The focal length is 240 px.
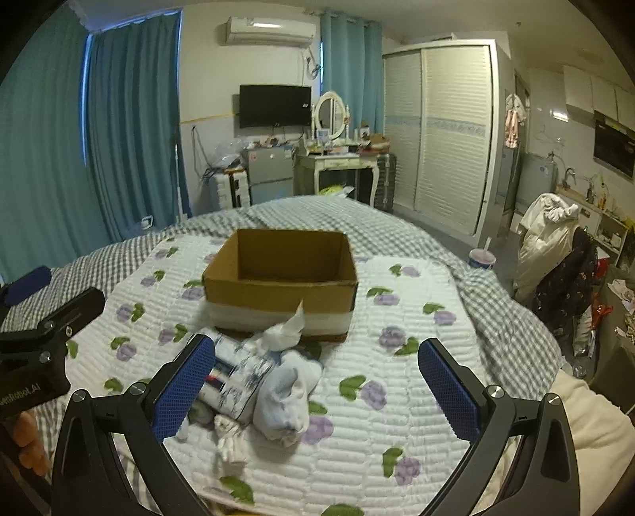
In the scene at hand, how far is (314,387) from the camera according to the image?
292mm

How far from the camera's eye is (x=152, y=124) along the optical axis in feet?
5.020

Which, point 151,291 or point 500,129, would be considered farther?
point 500,129

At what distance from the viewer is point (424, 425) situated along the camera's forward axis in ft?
0.820

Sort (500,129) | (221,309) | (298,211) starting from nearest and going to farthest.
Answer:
(221,309) < (298,211) < (500,129)

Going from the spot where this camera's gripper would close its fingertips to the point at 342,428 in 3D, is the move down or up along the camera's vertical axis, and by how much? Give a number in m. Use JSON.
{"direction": "down", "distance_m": 0.153}

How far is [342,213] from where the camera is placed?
0.741 metres

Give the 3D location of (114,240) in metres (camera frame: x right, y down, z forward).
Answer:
(-1.889, -0.243, 1.699)

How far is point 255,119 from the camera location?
75.19 inches

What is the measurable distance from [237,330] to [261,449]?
0.181m

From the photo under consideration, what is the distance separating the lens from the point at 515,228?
7.776 ft

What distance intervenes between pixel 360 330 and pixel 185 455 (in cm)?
31.5

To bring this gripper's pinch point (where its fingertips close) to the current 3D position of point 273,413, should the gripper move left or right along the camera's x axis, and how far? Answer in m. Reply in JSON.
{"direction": "left", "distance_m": 0.043}

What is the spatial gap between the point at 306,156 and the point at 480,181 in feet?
5.346

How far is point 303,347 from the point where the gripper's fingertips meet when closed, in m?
0.241

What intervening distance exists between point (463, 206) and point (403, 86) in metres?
1.508

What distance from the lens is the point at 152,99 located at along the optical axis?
140.7 centimetres

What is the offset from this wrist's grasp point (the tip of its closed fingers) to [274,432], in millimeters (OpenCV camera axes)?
(-42, 125, 67)

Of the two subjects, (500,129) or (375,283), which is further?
(500,129)

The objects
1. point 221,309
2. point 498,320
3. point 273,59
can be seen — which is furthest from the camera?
point 273,59

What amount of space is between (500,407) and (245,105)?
239.3 cm

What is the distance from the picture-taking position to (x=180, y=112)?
5.245ft

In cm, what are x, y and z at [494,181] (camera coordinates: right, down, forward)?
(160.0, -76.5, 168.4)

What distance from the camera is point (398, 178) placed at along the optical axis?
8.635 ft

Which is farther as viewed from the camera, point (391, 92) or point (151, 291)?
point (391, 92)

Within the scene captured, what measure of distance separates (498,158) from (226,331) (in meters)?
2.389

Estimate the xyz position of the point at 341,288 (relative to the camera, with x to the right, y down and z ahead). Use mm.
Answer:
(31, 29, 316)
